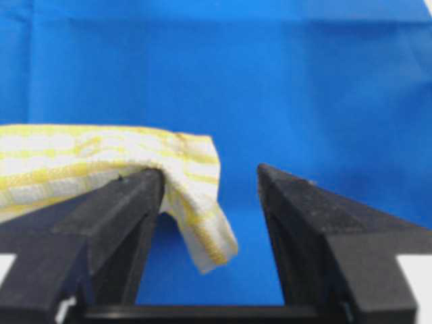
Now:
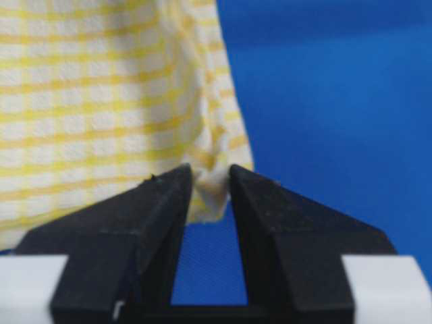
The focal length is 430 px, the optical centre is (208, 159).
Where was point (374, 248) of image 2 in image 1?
on the gripper
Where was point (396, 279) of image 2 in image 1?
out of view
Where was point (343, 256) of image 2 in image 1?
on the gripper
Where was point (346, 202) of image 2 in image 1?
out of view
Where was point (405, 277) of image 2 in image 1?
out of view
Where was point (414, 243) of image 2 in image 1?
out of view
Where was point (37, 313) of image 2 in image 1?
out of view
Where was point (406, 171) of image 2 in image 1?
out of view
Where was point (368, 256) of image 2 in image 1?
on the gripper
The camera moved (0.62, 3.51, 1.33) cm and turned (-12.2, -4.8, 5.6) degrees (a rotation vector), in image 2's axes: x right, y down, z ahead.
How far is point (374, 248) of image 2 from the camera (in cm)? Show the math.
Match in image 1: it moves with the camera, so can't triangulate
Depth by eye: about 7.9 cm
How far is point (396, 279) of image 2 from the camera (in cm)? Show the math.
Match in image 1: out of view, so can't triangulate
Depth by eye: about 7.1 cm
